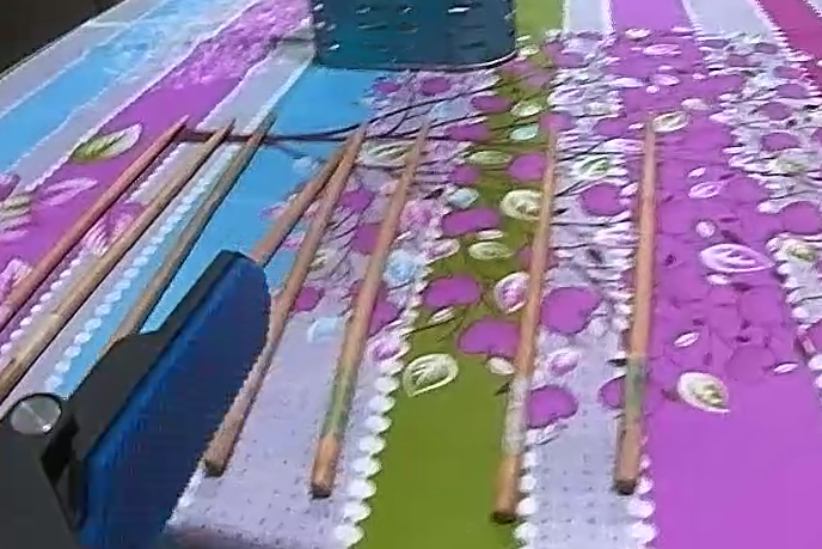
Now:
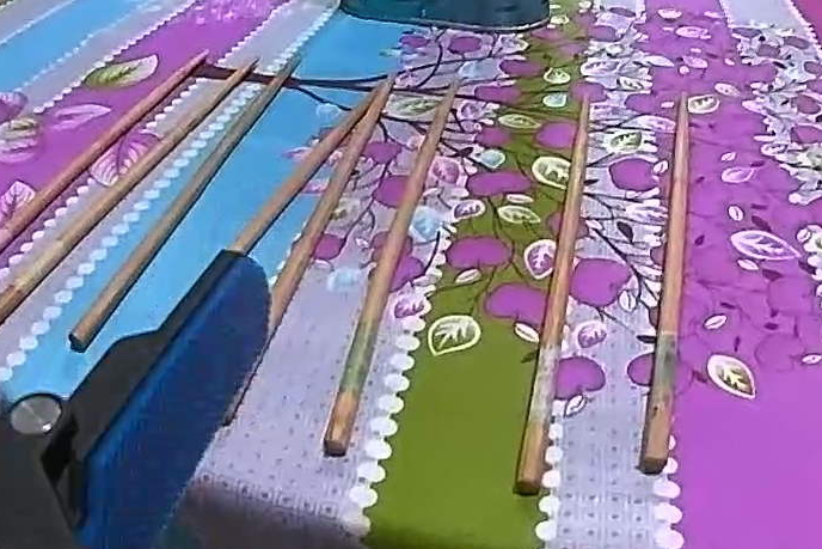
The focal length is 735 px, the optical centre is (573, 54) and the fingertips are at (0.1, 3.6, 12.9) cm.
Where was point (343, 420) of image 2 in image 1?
[326, 463]
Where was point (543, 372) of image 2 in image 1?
[514, 403]
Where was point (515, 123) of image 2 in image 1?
[486, 160]
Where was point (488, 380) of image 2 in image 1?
[463, 416]
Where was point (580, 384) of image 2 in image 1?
[553, 412]
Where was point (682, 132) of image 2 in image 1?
[650, 152]
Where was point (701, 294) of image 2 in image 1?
[672, 313]
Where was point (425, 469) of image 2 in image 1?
[407, 505]
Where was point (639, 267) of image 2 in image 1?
[610, 291]
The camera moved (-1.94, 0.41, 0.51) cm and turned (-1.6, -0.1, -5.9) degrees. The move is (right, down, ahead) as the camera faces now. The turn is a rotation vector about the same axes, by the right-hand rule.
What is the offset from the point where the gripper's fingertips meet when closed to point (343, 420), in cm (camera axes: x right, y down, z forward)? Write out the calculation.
Same point in image 1: (326, 463)
Lens distortion: too large to triangulate
Depth by eye ≈ 18.5 cm
Right of the camera ≈ -6.6 cm
Down from the camera ≈ 10.5 cm
From the fingertips = (right, down, depth) − fingertips = (-6.6, 10.5, 18.5) − (0.1, 3.6, 12.9) = (-6.7, 6.9, 5.6) cm
If I closed now, would that point be between the fingertips? no
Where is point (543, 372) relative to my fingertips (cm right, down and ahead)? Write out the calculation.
Same point in image 1: (514, 403)
Lens distortion: too large to triangulate
Depth by eye ≈ 20.8 cm
Right of the camera ≈ -0.9 cm
Down from the camera ≈ 9.7 cm
From the fingertips = (right, down, depth) − fingertips = (-0.9, 9.7, 20.8) − (0.1, 3.6, 12.9) = (-1.0, 6.1, 7.9) cm
If I closed now, would that point be between the fingertips? no
